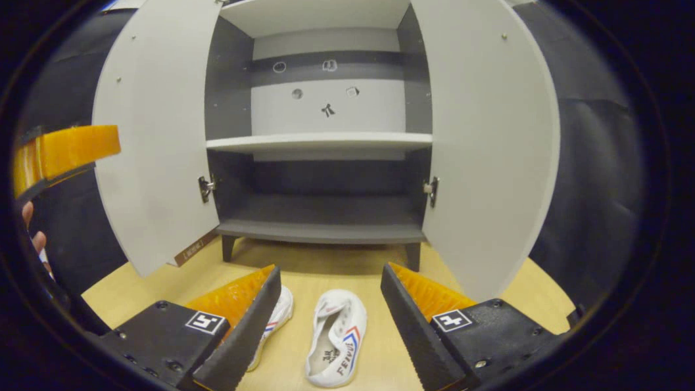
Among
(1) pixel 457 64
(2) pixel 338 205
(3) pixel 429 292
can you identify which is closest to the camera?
(3) pixel 429 292

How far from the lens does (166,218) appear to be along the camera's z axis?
24.6cm

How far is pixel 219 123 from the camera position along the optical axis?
1.324ft

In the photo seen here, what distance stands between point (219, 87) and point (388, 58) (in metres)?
0.492

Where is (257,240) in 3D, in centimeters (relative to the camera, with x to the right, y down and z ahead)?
(-25.2, 14.9, 54.5)

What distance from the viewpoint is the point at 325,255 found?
504 mm

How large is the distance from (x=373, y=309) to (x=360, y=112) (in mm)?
571

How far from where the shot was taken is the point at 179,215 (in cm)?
27.8

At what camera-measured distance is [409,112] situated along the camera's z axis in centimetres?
54.0

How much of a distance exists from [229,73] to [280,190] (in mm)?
429

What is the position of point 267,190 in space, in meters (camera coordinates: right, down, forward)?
(-0.253, -0.015, 0.631)

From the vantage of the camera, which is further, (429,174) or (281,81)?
(281,81)

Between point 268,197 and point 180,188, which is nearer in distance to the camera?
point 180,188

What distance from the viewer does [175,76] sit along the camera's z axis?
0.696ft

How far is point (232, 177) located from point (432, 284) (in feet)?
1.674

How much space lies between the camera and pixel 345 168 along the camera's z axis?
0.603 meters

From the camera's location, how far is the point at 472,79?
0.184 m
